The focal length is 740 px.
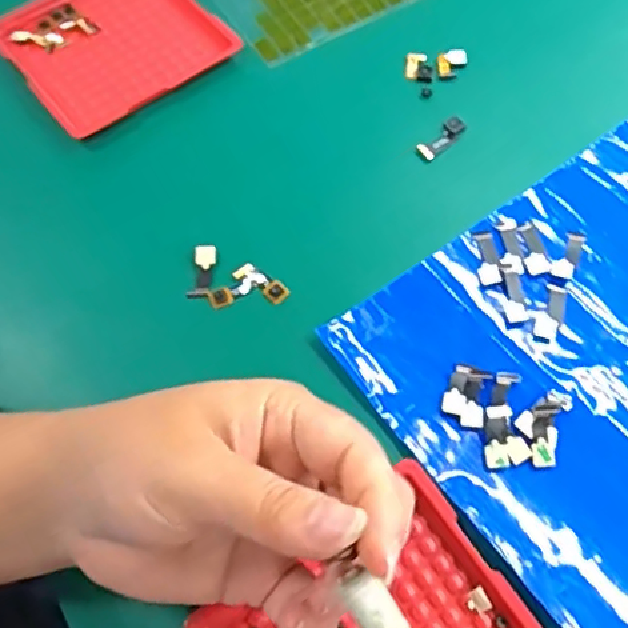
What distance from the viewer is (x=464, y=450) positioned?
295 mm

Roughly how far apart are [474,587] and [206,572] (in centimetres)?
9.8

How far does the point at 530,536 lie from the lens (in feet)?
0.912

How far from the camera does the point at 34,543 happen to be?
0.807ft

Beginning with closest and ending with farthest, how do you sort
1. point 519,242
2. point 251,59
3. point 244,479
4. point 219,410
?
1. point 244,479
2. point 219,410
3. point 519,242
4. point 251,59

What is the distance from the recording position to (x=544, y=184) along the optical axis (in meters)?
0.345

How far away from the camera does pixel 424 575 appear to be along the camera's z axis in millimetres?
278

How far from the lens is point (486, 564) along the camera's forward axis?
0.273 metres

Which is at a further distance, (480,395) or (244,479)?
(480,395)

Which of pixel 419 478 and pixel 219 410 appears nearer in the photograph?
pixel 219 410

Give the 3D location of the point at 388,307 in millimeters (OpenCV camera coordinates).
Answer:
(33, -3, 329)

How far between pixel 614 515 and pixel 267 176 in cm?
24.7

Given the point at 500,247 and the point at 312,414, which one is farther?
the point at 500,247

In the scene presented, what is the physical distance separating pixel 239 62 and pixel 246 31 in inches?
0.77

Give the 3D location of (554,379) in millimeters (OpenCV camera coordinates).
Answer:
(101, 27, 307)

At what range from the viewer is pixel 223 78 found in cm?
38.9

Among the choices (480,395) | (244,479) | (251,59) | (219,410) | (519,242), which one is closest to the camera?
(244,479)

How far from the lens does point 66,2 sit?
0.409m

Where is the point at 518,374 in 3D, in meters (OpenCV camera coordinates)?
(0.085, 0.025, 0.307)

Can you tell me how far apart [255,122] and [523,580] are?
258 millimetres

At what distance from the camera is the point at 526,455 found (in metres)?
0.292

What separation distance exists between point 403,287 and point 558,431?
0.091 meters

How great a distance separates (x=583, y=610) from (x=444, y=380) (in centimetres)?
9.8
